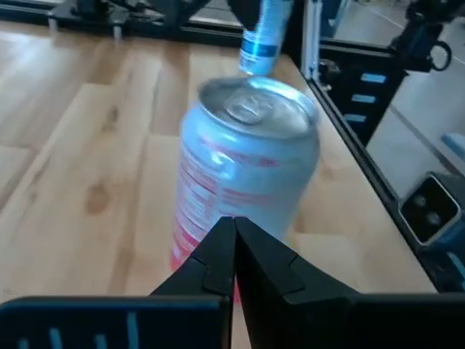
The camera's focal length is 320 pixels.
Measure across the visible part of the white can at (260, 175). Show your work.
True size ~ 6.0 cm
Endpoints: (178, 170), (309, 179)
Apparent size = sqrt((309 - 178)**2 + (179 - 170)**2) = 131 px
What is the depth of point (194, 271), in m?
0.067
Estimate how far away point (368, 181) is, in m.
0.314
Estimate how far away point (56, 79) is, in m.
0.395
